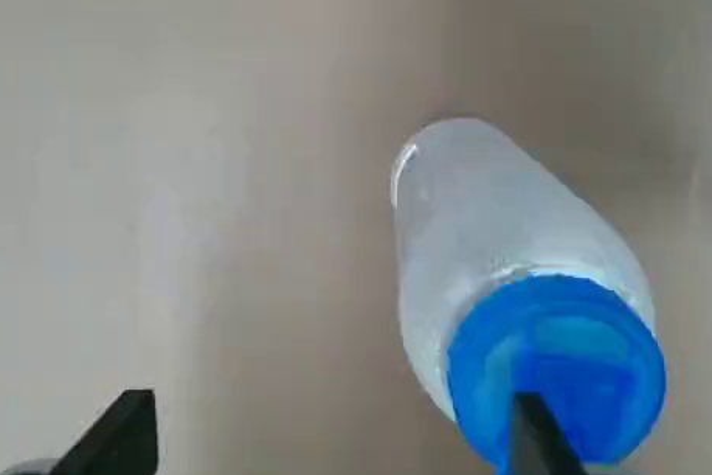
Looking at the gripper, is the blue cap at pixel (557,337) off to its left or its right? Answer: right
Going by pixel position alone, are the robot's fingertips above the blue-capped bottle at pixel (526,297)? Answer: no
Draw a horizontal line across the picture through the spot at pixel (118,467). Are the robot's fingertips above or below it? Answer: above
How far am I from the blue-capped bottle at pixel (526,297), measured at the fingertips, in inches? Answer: 2.2 inches
